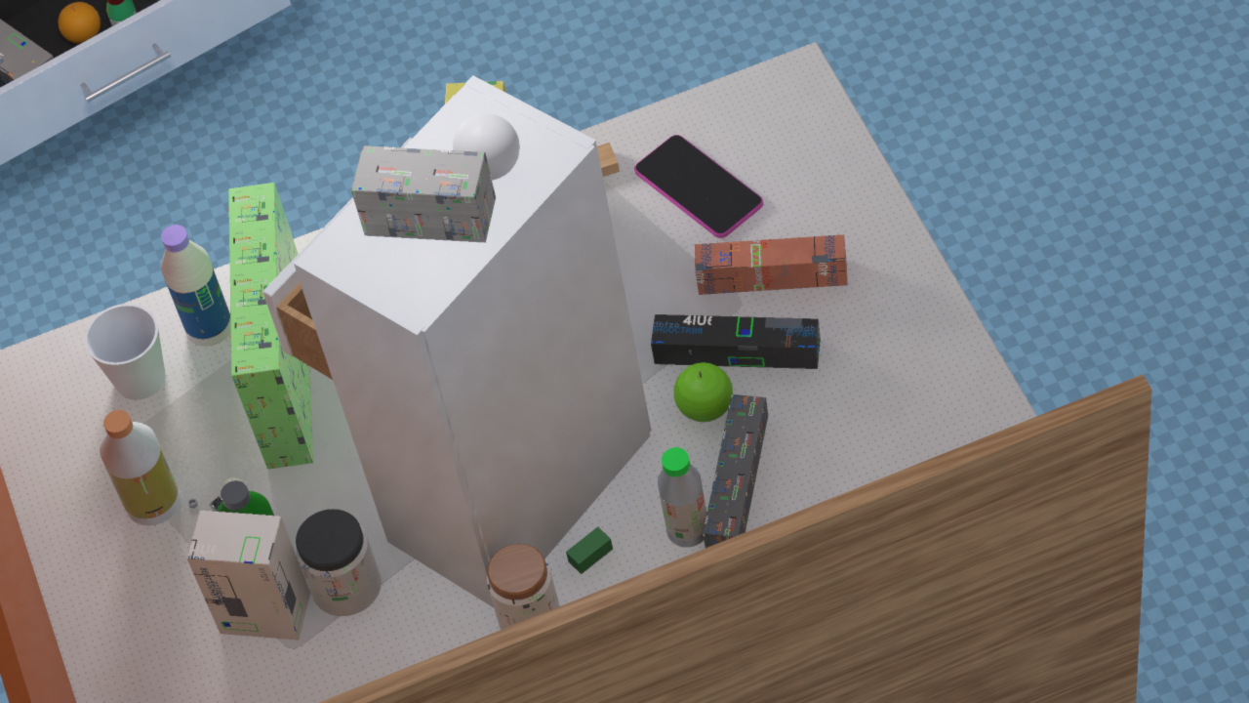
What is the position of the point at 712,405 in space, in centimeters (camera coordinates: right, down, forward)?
(9.9, 6.1, 338.9)

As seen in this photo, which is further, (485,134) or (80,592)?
(80,592)

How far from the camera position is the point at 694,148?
3654mm

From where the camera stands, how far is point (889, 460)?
3374mm

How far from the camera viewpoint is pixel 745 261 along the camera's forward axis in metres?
3.495

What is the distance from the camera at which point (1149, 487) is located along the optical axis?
4238mm

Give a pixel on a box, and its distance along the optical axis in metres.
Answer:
[254, 332], 3.338 metres

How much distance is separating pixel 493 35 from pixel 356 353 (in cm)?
191.1

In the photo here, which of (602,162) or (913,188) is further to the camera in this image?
(913,188)

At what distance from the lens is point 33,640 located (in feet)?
10.177

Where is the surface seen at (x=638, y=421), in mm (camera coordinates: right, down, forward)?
(16, 78, 3384)

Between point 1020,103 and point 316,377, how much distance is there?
1.552m

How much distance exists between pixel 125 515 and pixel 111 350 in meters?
0.213

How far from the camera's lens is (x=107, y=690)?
3.316m

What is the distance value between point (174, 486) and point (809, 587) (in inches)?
32.19

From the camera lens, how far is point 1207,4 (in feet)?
15.541

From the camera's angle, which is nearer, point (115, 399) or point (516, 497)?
point (516, 497)

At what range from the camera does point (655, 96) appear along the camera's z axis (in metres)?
4.757
